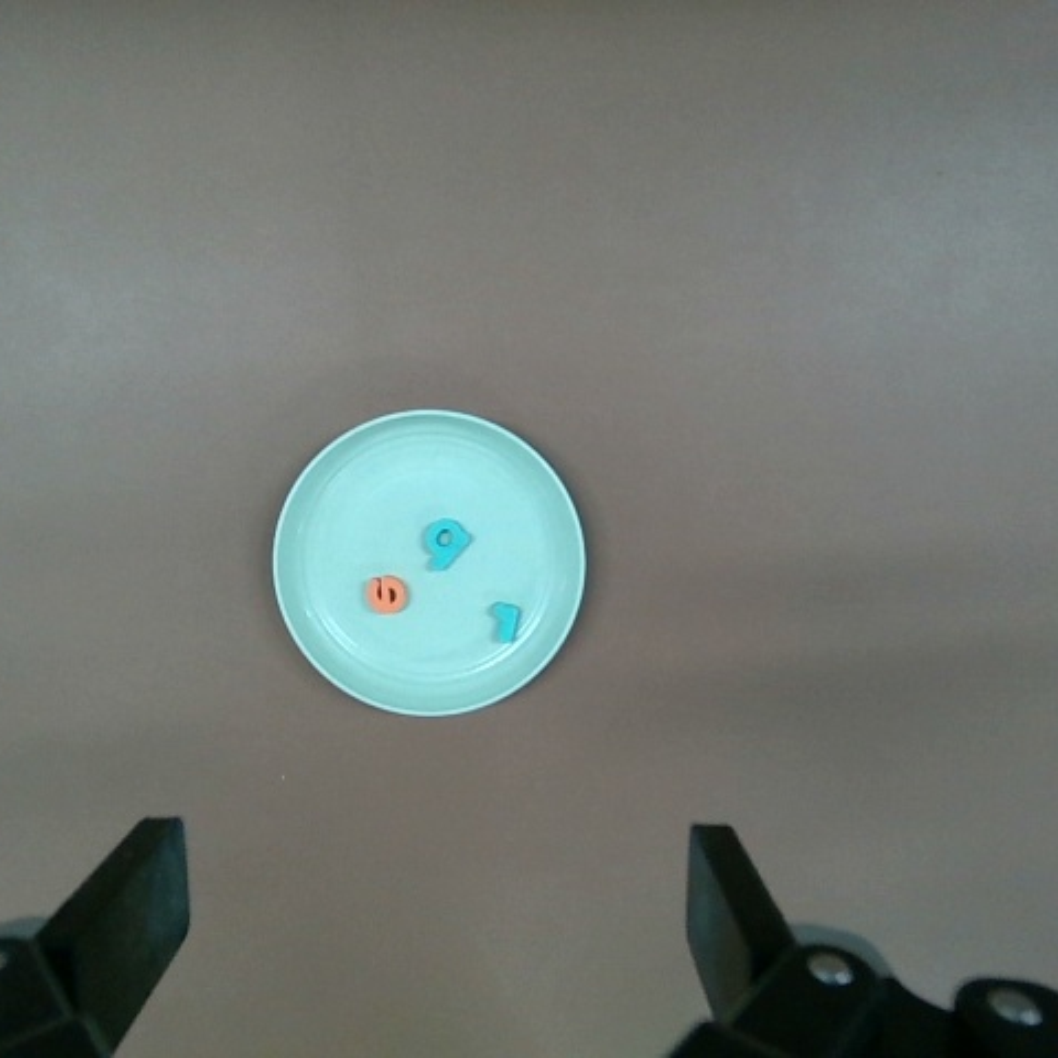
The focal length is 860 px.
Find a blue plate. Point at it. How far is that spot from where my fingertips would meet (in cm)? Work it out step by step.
Where the fingertips would meet: at (445, 843), depth ≈ 16.4 cm
Blue plate: at (435, 501), depth ≈ 55.7 cm
Forward = object depth − fingertip depth = 55.7 − 16.4 = 39.3 cm
Right of the fingertips ≈ -3.2 cm
Down from the fingertips ≈ -8.0 cm
Straight-line distance = √(forward² + right² + down²) = √(39.3² + (-3.2)² + (-8.0)²) = 40.2 cm
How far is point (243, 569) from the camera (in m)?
0.567
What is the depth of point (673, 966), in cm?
61.5
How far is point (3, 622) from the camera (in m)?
0.570
